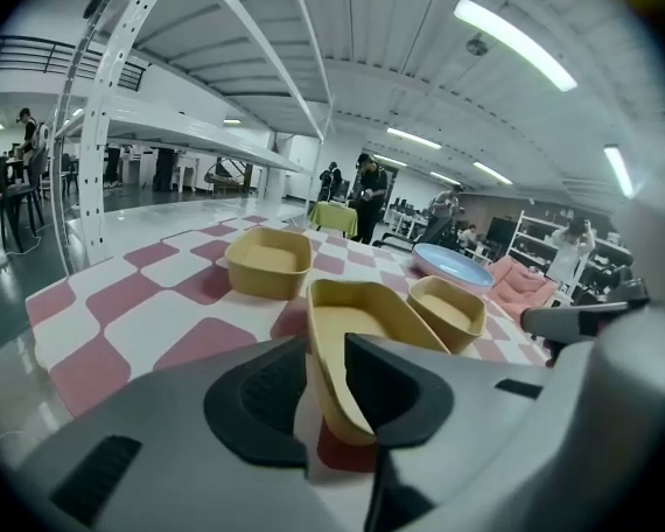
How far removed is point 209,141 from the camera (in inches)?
15.75

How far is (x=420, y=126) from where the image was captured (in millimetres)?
3011

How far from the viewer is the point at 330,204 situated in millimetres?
2564

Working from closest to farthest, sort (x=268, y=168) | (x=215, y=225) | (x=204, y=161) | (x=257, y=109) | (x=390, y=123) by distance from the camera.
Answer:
(x=215, y=225) → (x=257, y=109) → (x=268, y=168) → (x=204, y=161) → (x=390, y=123)

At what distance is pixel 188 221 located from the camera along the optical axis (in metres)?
0.626

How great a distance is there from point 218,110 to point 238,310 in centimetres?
432.7

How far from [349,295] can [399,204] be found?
215.37 inches

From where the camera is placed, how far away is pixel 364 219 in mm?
2556

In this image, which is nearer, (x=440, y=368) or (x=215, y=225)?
(x=440, y=368)

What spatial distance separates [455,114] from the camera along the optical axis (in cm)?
209.0

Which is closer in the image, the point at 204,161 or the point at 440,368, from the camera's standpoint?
the point at 440,368

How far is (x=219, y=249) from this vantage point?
0.953ft

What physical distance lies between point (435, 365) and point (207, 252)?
33.8 centimetres

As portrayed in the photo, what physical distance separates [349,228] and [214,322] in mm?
2574

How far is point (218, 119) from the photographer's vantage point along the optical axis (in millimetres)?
2384

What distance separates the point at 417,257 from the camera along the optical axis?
448mm

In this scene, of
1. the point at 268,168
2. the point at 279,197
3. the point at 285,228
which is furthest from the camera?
the point at 279,197

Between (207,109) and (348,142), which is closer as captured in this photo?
(207,109)

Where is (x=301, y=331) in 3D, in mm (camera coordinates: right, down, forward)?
(-32, 71, 180)

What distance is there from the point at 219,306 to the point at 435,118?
4277mm

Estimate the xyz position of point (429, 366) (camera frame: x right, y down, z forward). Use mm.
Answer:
(43, 45, 67)

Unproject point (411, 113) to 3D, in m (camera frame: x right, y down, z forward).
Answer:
(1.625, -3.019, 2.634)

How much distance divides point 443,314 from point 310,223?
2559 mm
